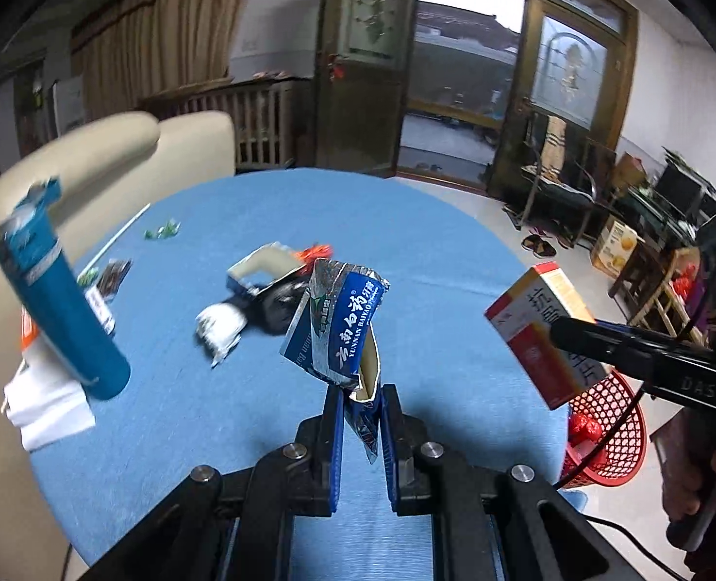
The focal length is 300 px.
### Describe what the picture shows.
A black gripper holds a crumpled blue and silver package over a round table with a blue cover and scattered litter, while a second tool at the right holds a red and white box near a red basket.

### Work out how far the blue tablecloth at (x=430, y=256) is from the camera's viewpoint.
About 18 inches

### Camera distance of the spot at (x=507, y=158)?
About 87 inches

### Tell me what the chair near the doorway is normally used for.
It is normally used for sitting on.

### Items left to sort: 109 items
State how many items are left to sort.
109 items

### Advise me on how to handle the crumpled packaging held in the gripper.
Grip it gently but securely.

